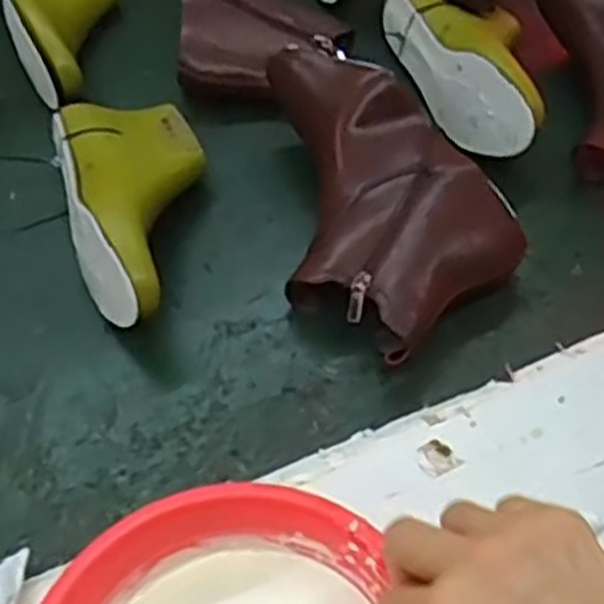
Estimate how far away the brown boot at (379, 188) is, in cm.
66.1
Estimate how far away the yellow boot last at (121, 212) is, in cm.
66.7
